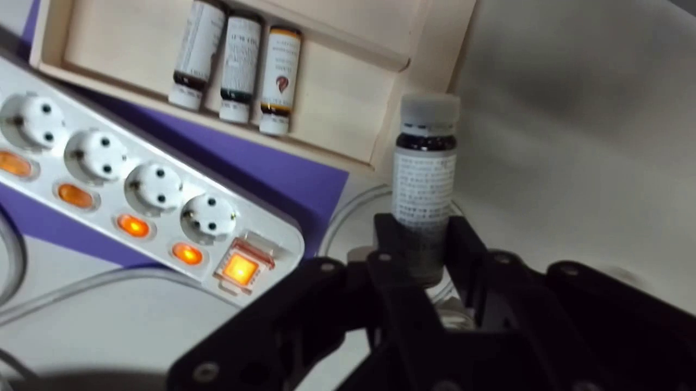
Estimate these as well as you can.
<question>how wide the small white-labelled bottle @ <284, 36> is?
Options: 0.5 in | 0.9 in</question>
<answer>0.9 in</answer>
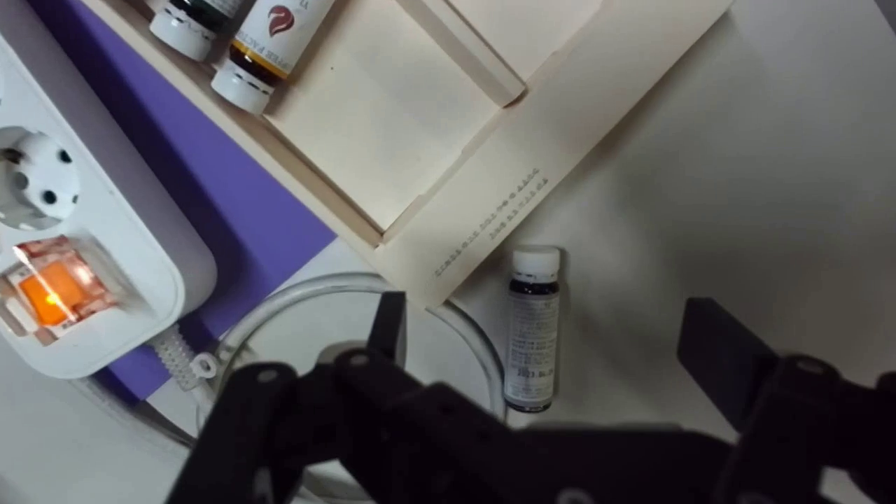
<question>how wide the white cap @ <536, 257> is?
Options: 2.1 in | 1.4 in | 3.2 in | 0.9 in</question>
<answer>0.9 in</answer>
